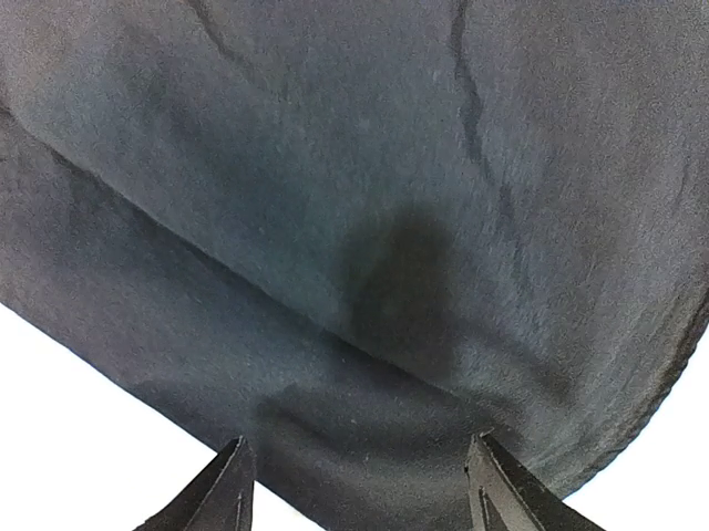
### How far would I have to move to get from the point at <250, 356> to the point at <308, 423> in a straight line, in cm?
4.0 cm.

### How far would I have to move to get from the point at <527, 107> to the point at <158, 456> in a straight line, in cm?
25.5 cm.

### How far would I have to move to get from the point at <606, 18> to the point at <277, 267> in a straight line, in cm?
18.4 cm.

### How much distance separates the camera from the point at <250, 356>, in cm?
16.0 cm.

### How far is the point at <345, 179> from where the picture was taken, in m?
0.143 m.

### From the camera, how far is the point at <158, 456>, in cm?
17.9 cm.

